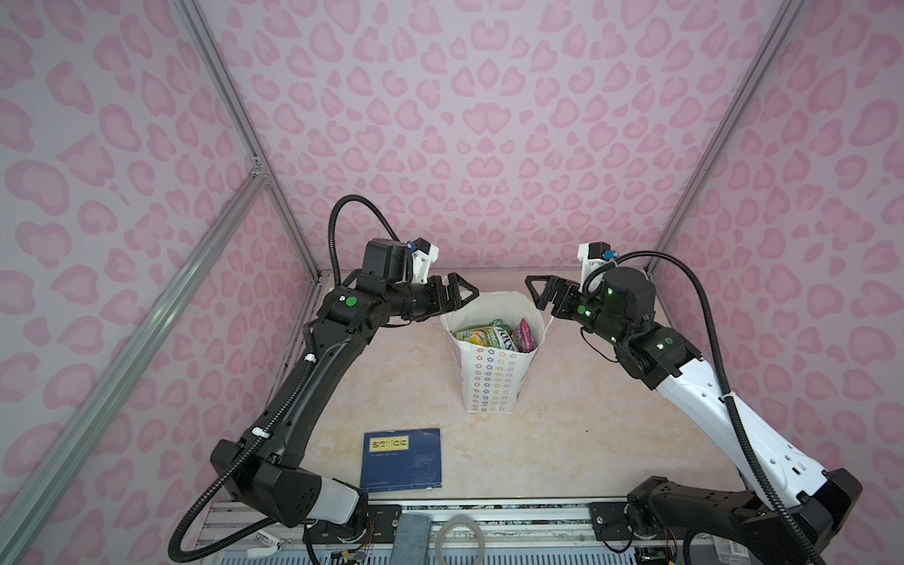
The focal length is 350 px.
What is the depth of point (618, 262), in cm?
59.7
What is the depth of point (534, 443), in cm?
86.0
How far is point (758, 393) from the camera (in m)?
0.840
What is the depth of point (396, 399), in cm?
93.5
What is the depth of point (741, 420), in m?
0.434
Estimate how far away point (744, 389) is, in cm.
88.5
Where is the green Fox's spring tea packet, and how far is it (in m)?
(500, 334), 0.842 m
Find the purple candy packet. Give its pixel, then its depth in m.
(523, 340), 0.795 m
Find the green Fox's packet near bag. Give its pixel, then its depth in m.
(490, 334), 0.843 m
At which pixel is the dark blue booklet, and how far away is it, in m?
(412, 457), 0.827 m
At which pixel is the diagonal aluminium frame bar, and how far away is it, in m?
(196, 260), 0.702 m
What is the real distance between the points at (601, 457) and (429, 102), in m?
0.952
